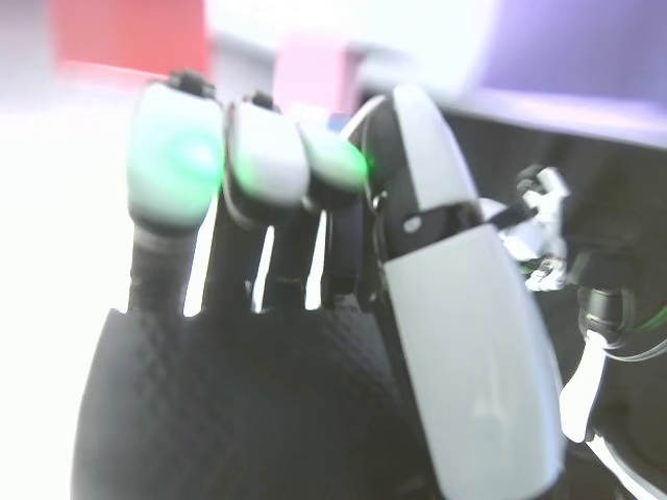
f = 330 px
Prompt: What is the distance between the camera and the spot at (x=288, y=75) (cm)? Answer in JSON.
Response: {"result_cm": 30.1}

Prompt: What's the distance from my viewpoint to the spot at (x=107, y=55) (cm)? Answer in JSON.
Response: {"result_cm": 14.9}

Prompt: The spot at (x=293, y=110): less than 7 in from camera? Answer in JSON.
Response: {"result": false}

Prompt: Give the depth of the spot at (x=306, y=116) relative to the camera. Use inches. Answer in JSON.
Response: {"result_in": 12.4}

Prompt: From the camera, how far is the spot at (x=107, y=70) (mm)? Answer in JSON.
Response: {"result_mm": 151}

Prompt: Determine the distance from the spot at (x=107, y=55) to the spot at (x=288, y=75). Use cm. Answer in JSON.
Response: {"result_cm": 18.2}

